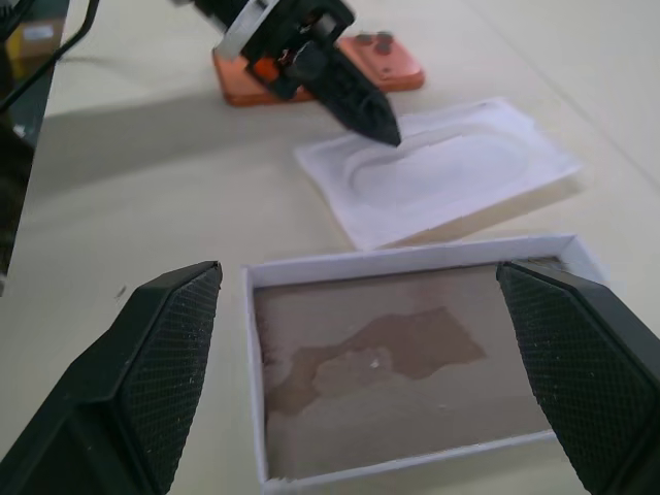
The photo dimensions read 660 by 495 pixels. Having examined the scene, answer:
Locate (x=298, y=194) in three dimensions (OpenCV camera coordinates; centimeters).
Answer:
(-1.6, -3.3, 25.3)

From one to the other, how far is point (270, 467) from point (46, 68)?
338 millimetres

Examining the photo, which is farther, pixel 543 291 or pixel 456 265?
pixel 456 265

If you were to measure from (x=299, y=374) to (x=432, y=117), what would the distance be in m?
0.23

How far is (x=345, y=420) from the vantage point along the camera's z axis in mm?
171

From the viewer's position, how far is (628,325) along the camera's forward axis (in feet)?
0.21

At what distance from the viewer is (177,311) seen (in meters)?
0.07

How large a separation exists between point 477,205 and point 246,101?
180 millimetres

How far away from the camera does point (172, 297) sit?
0.243 feet

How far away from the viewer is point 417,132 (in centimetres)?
29.9

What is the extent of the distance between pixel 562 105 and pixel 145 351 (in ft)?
1.25

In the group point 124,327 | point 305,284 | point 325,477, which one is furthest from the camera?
point 305,284

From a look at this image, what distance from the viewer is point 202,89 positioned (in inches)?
12.55

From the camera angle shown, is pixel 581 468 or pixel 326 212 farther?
pixel 326 212

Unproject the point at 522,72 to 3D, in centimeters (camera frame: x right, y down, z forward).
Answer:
(18.1, -16.0, 37.0)

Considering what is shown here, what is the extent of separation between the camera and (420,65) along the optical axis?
369mm

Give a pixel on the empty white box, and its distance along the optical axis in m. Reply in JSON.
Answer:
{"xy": [309, 270], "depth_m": 0.212}

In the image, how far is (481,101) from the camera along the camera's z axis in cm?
33.3
